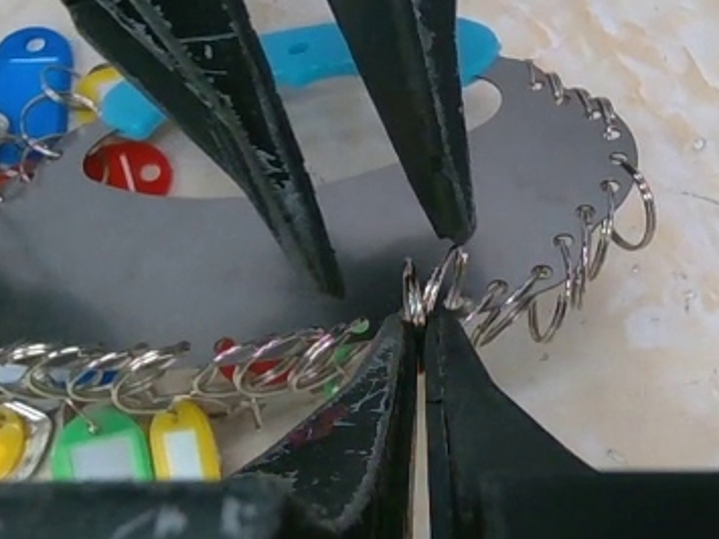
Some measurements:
Relative to the camera, the spot at pixel (x=35, y=246) sits at a depth of 7.7in.
The camera's distance to the spot at pixel (x=576, y=353) is greater than its distance to the spot at pixel (x=549, y=225) by 2.6in.
From the lens, the spot at pixel (x=529, y=272) is about 6.4in away.
Along the camera's viewing axis, the spot at pixel (x=596, y=229) is 6.7in out.
In camera coordinates, the spot at pixel (x=527, y=304) has a depth of 6.4in.
Seen from the camera, the spot at pixel (x=65, y=203) lies at a depth of 7.9in.
The distance from the spot at pixel (x=576, y=353) to the spot at pixel (x=65, y=203) is 5.8in.
